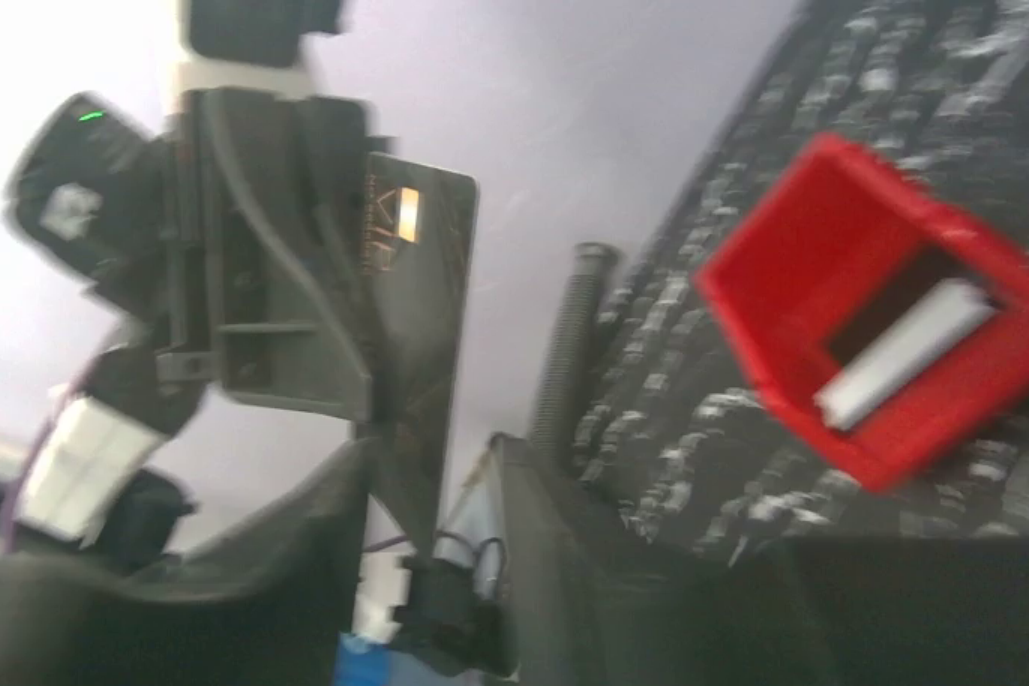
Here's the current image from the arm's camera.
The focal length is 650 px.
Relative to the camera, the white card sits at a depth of 31cm.
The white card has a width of 3cm.
